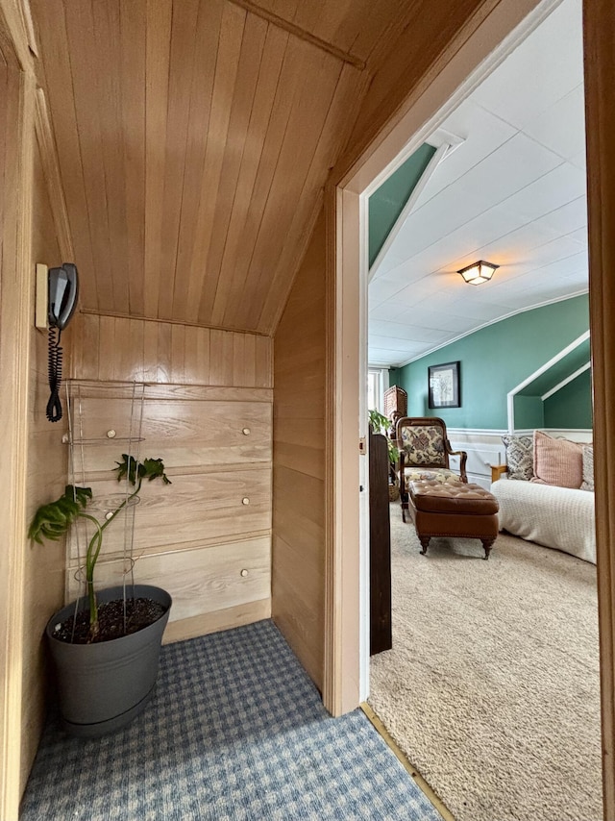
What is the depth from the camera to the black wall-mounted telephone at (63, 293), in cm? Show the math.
Edges: (63, 263), (63, 330)
Actual size parallel to the image plane ≈ 21.7 cm
Size in pixels = 330 − 263 = 67 px
Focal length ≈ 340 px
Distance from the camera = focal length × actual size / size in pixels = 340 × 21.7 / 67 = 110.1 cm
